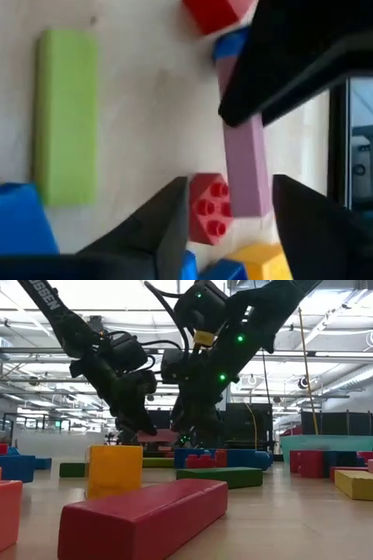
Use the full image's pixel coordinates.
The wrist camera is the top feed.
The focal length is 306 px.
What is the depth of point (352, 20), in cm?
10.0
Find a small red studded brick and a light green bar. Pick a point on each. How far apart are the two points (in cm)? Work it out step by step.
Small red studded brick: pixel (209, 210), depth: about 18.1 cm
Light green bar: pixel (65, 114), depth: about 12.8 cm
Difference in the image plane: about 8.2 cm
Depth difference = 18.1 - 12.8 = 5.3 cm
Total distance = sqrt(difference in the image plane^2 + depth difference^2) = sqrt(8.2^2 + 5.3^2) = 9.8 cm
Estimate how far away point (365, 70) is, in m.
0.14
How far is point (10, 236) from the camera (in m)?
0.10
